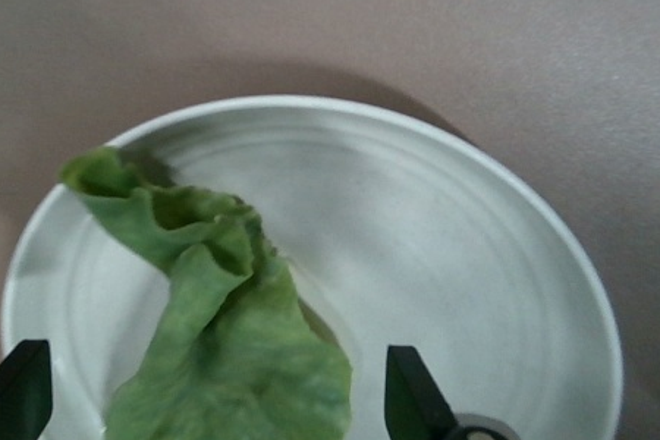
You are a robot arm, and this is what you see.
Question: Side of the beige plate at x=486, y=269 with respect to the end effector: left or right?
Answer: Right.

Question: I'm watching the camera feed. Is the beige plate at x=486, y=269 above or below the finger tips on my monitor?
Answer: Above.

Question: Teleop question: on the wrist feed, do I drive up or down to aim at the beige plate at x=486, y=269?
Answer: Up.

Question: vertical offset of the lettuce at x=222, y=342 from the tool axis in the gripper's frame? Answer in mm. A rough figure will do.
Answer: 5 mm up.

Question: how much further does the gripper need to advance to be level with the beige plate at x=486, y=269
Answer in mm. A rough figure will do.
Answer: Around 19 mm.

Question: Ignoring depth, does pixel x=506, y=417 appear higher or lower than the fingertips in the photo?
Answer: Lower.

